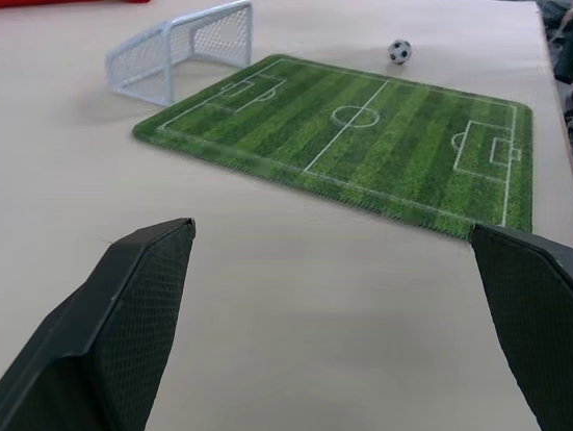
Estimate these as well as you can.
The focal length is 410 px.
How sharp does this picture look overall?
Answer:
Slightly soft and grainy
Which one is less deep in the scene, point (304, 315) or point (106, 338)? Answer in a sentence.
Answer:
That's point (106, 338).
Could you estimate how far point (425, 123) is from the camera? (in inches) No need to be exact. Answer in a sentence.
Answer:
It's 11 inches away.
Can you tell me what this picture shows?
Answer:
A gripper's two dark fingers reach over a pale surface holding a green mat printed like a soccer field, a small white goal and a tiny black-and-white soccer ball.
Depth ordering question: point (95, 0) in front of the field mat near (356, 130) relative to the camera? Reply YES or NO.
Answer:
NO.
